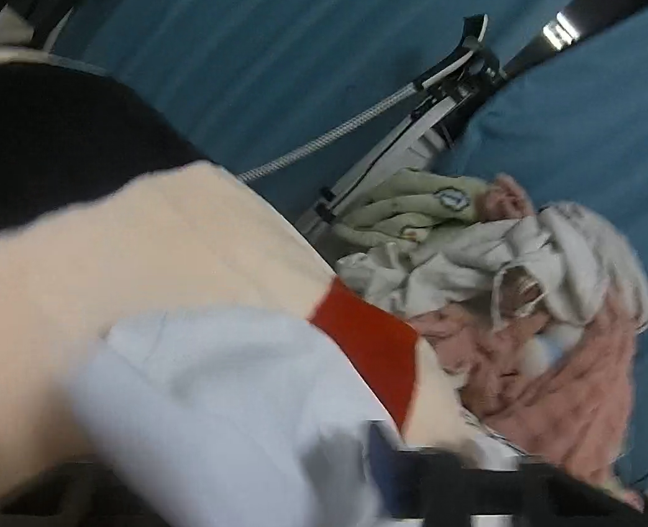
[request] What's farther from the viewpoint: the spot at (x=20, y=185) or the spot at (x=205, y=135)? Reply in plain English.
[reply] Of the spot at (x=20, y=185) and the spot at (x=205, y=135), the one farther from the camera is the spot at (x=205, y=135).
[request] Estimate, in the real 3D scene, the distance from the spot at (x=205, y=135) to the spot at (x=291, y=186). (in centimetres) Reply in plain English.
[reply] Taking depth into account, the spot at (x=205, y=135) and the spot at (x=291, y=186) are 30.5 cm apart.
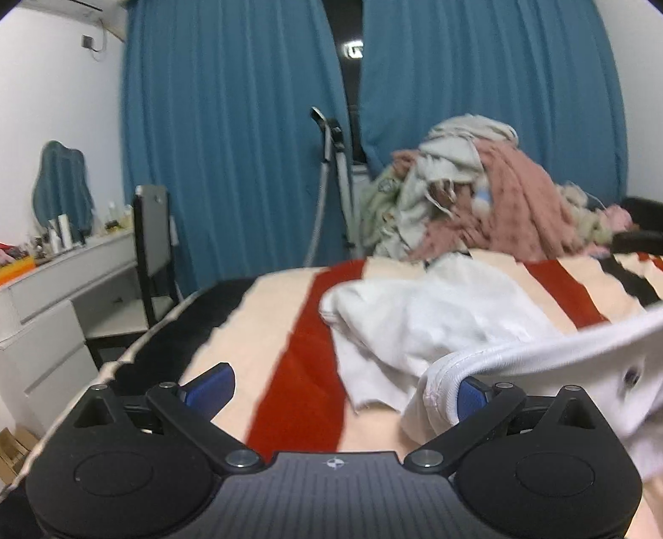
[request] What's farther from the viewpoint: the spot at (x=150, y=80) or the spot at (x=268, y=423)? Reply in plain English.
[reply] Of the spot at (x=150, y=80) and the spot at (x=268, y=423), the one farther from the camera is the spot at (x=150, y=80).
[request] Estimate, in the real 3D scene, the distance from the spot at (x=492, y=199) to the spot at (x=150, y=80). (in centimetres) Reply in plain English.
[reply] Taking depth into account, the spot at (x=492, y=199) and the spot at (x=150, y=80) are 196.9 cm apart.
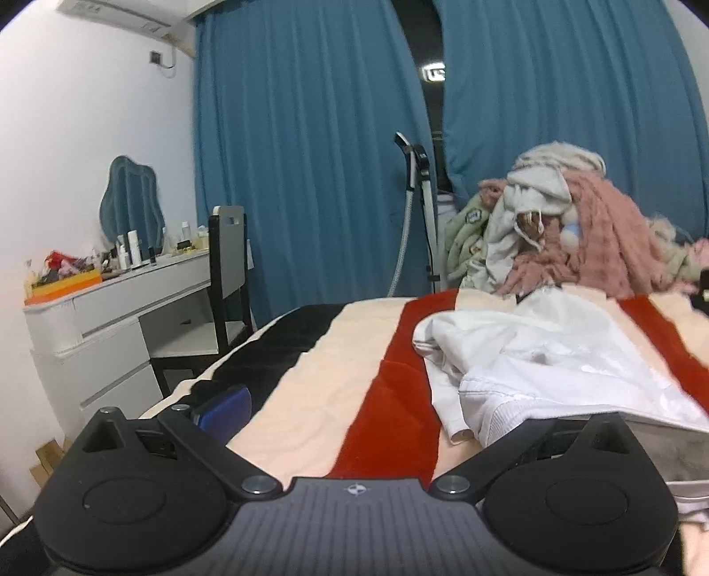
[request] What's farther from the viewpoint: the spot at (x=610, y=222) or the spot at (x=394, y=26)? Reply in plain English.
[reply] Of the spot at (x=610, y=222) and the spot at (x=394, y=26), the one farther from the camera is the spot at (x=394, y=26).
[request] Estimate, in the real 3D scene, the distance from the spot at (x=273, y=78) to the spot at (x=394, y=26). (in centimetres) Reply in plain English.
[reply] Taking depth into account, the spot at (x=273, y=78) and the spot at (x=394, y=26) are 71.7 cm apart.
